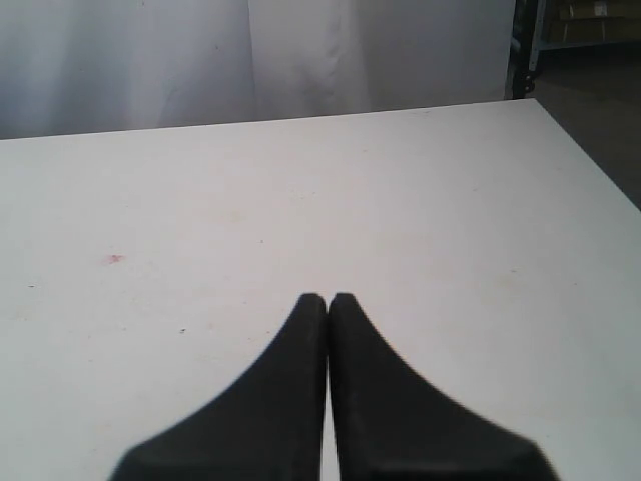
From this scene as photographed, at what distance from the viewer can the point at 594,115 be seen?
2.057 meters

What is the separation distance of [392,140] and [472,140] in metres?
0.093

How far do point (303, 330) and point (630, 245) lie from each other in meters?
0.403

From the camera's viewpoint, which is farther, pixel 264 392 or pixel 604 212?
pixel 604 212

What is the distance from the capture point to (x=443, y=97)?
810 millimetres

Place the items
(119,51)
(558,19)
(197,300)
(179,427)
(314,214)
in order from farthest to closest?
1. (558,19)
2. (119,51)
3. (314,214)
4. (197,300)
5. (179,427)

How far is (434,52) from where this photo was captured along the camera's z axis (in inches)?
30.43

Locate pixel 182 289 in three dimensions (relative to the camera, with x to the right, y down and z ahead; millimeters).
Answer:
(-113, 57, 409)

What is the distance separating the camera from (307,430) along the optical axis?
61 millimetres

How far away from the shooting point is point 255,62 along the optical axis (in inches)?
29.64

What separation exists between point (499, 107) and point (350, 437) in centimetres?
65.7

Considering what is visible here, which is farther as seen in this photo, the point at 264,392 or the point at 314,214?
the point at 314,214

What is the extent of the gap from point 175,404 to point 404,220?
0.828 ft

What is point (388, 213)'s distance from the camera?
1.552ft

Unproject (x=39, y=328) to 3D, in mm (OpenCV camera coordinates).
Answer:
(-216, 83, 385)

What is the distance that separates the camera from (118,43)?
29.76 inches

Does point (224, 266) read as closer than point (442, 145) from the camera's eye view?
Yes

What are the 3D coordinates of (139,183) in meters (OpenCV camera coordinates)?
(-0.204, -0.041, 0.563)

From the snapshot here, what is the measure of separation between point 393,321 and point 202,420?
30.8 cm

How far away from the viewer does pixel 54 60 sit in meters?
0.768

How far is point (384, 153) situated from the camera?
0.575 meters

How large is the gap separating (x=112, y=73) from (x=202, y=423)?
0.818m

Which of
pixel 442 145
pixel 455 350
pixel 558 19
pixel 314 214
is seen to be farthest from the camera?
pixel 558 19
